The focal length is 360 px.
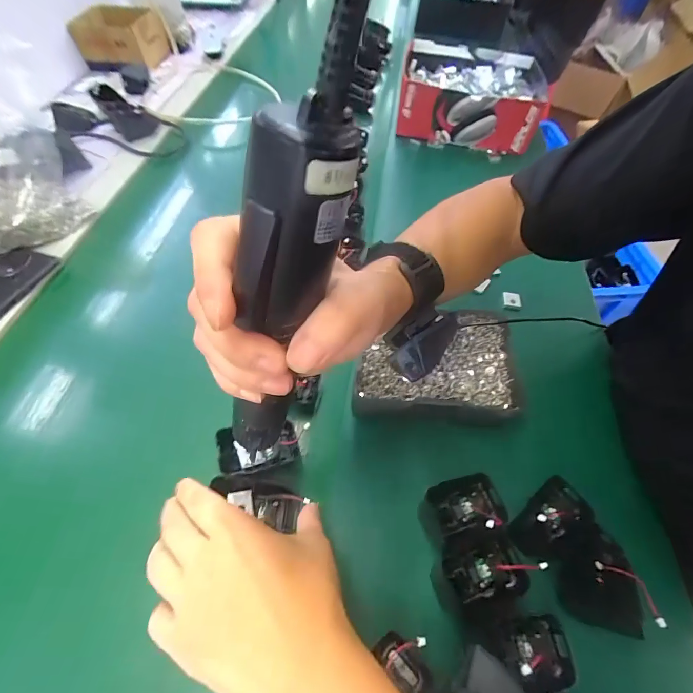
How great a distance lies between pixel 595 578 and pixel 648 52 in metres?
2.449

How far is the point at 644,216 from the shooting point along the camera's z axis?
25.6 centimetres

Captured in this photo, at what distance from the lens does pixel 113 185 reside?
594 millimetres

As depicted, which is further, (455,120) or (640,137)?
(455,120)

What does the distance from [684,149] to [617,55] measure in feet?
6.911

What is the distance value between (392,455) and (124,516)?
0.531 metres

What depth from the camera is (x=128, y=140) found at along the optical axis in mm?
645

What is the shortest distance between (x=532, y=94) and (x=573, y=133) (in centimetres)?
98.5

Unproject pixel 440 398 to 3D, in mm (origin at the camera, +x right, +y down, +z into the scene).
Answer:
(87, 48, 339)

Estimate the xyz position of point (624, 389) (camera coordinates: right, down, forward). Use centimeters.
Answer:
(27.9, 4.4, 36.7)

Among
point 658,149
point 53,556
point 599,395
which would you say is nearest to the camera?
point 658,149

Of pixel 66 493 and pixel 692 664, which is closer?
pixel 692 664

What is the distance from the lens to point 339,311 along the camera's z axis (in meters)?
0.155

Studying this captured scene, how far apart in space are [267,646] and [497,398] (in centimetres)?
26.7

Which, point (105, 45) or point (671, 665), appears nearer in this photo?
point (671, 665)

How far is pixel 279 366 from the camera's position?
164mm

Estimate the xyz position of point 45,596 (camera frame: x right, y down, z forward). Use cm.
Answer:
(-44.5, 37.0, 53.9)

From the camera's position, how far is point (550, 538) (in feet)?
1.005

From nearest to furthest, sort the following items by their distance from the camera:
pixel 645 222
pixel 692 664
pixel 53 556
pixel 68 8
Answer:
pixel 645 222, pixel 692 664, pixel 53 556, pixel 68 8

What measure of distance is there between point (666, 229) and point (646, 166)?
0.052 meters

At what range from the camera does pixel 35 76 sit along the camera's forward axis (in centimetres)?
100.1

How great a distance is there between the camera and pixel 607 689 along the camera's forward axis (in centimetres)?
29.5

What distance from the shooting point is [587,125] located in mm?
1412
